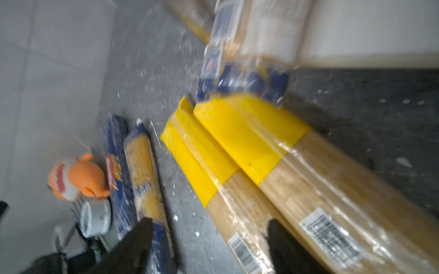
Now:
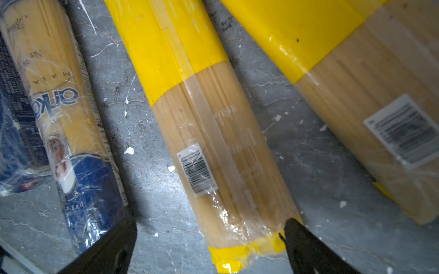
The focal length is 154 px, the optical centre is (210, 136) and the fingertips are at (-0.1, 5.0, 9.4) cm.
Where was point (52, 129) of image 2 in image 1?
[140, 205]
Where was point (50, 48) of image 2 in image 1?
[141, 161]
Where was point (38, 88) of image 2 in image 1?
[136, 183]
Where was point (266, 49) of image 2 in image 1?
[243, 167]
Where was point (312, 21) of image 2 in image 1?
[256, 154]
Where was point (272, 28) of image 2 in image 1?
[239, 156]
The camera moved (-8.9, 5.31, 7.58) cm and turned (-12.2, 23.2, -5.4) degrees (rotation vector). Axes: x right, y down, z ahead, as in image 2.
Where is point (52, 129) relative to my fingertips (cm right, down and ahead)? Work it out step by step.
In image 1: (140, 205)
Lens distortion: small, but non-square pixels can throw off triangulation
Depth ≈ 14.9 cm
Right of the camera = (x - centre x) * depth / focal length = (52 - 210) * 14.9 / 154 = -15.3 cm
Down from the camera = (y - centre y) * depth / focal length = (129 - 136) * 14.9 / 154 = -0.7 cm
Offset = (right, down, depth) - fingertips = (-15.3, -0.7, 14.9) - (-0.1, 5.0, 9.4) = (-15.2, -5.7, 5.5) cm
Between the fingers? no
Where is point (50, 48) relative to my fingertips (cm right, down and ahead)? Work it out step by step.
In image 1: (141, 161)
Lens distortion: small, but non-square pixels can throw off triangulation
Depth ≈ 15.1 cm
Right of the camera ≈ -15.8 cm
Down from the camera ≈ -8.2 cm
Offset = (right, down, depth) - fingertips = (-15.8, -8.2, 15.1) - (-0.1, 5.0, 9.4) = (-15.7, -13.2, 5.7) cm
Between the fingers? no
